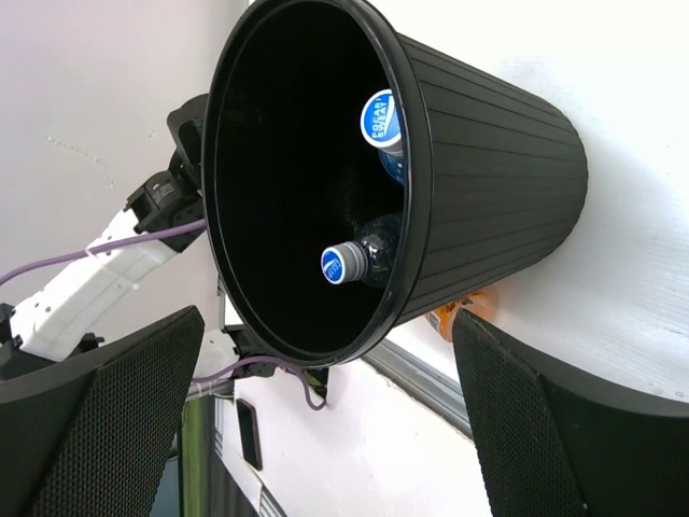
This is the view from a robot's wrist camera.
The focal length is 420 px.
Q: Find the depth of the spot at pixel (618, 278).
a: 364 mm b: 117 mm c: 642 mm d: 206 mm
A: a: 364 mm
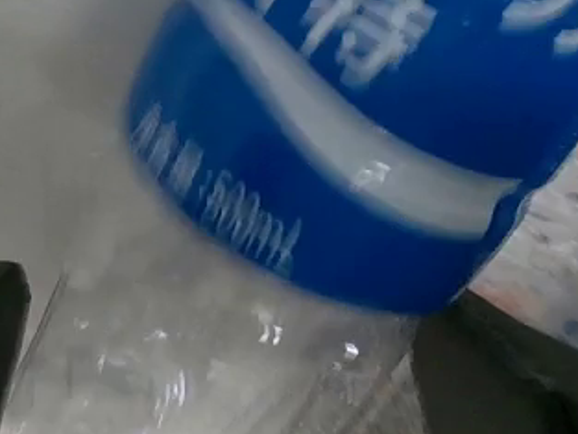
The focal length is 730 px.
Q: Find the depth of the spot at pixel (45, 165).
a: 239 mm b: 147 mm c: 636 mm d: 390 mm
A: b: 147 mm
